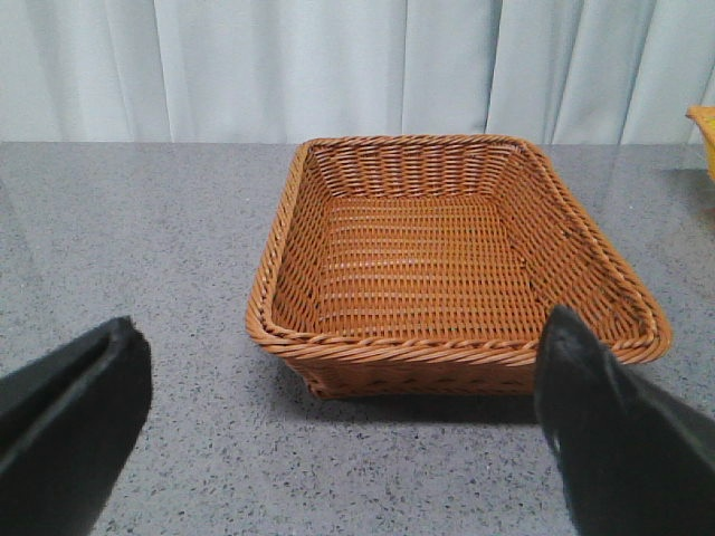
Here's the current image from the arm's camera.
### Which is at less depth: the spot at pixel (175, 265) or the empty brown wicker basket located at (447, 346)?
the empty brown wicker basket located at (447, 346)

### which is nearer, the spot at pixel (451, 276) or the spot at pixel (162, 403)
the spot at pixel (162, 403)

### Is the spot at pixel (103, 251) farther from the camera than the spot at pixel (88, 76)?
no

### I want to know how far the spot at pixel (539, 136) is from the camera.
76.0 centimetres

